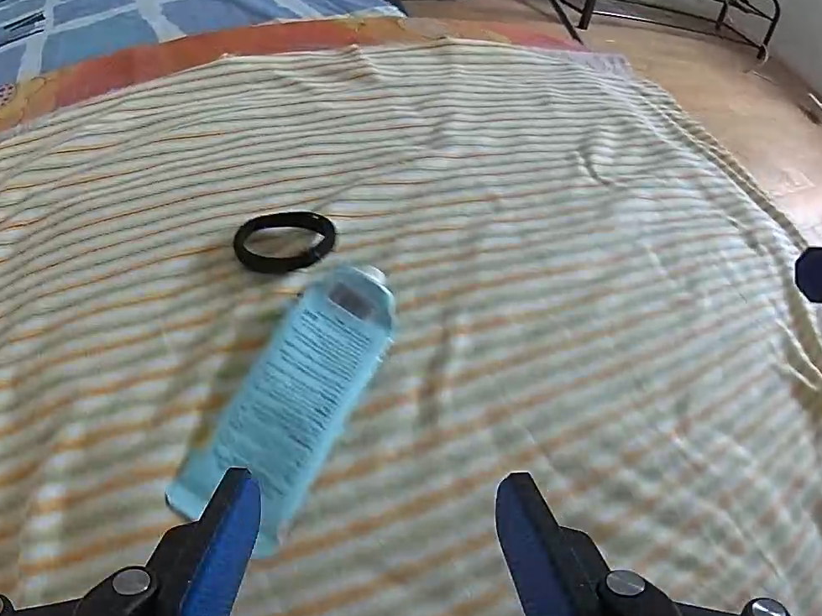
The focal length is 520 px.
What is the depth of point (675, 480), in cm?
16.9
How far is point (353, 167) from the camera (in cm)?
24.6
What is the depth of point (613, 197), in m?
0.265
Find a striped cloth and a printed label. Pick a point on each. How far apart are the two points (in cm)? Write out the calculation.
Striped cloth: at (458, 174), depth ~ 25.3 cm
Printed label: at (298, 392), depth ~ 16.5 cm
Offset across the image ~ 12.4 cm
Depth offset = 25.3 - 16.5 = 8.8 cm
Distance = sqrt(offset across the image**2 + depth offset**2) = sqrt(12.4**2 + 8.8**2) = 15.2 cm
